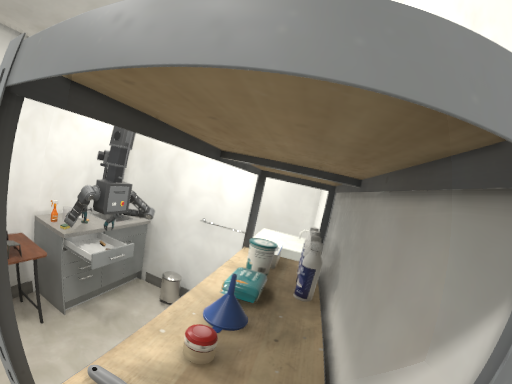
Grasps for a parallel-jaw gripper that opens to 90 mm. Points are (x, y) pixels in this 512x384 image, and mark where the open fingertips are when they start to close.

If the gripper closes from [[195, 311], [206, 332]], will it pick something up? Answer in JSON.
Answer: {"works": false, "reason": "misses"}

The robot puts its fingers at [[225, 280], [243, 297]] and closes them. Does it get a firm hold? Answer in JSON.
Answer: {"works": true}

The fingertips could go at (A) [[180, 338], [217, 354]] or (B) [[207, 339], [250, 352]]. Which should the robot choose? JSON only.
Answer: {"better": "A", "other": "finger_hits_object"}

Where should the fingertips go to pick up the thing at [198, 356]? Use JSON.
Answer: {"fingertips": [[178, 339], [221, 348]]}

